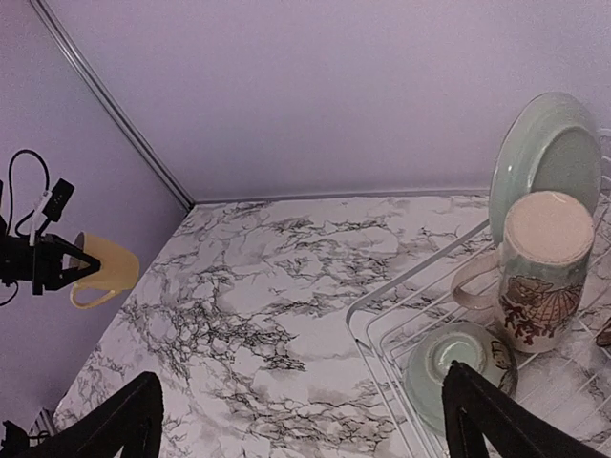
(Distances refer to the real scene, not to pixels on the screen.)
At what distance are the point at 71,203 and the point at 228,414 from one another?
630 mm

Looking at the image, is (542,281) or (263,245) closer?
(542,281)

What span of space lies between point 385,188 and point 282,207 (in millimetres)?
218

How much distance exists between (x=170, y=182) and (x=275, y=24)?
0.61 metres

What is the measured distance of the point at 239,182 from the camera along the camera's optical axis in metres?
0.77

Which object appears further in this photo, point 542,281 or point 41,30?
point 41,30

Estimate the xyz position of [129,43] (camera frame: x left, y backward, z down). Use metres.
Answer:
(0.357, -0.561, -0.389)

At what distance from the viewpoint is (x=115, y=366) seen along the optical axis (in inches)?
22.39

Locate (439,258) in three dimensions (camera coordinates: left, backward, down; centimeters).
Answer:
(-19.3, -41.9, 4.2)

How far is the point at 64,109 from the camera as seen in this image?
0.65 metres

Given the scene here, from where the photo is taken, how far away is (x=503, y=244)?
21.9 centimetres

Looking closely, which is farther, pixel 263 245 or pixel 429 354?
pixel 263 245

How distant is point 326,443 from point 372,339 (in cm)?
13.9

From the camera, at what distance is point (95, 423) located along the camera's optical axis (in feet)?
0.20

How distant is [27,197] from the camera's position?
1.926 ft

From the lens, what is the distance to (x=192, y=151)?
0.76 metres

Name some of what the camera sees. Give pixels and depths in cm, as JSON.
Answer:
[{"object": "pale-green bowl", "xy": [428, 389], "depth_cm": 24.1}, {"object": "pale-green plate", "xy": [549, 157], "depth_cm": 23.7}, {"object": "cream printed mug", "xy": [540, 277], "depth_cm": 18.7}]

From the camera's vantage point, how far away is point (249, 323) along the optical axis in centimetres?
49.7
